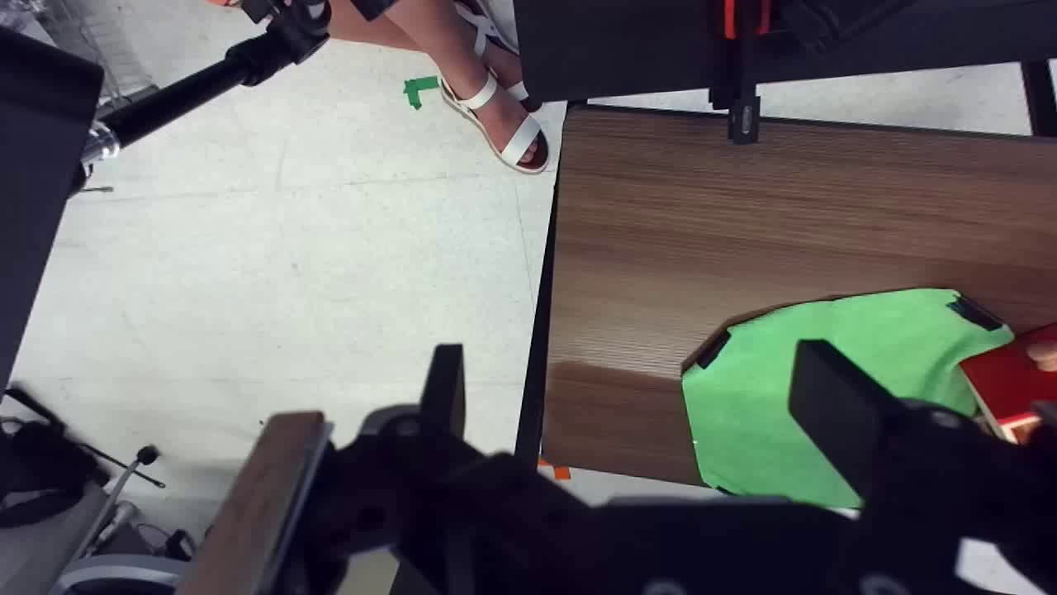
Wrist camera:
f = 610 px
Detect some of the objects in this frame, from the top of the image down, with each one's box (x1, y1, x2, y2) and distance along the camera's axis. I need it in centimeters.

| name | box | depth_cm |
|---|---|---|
| green tape | [403, 76, 439, 110] | 126.3 |
| green cloth | [682, 289, 1013, 507] | 69.1 |

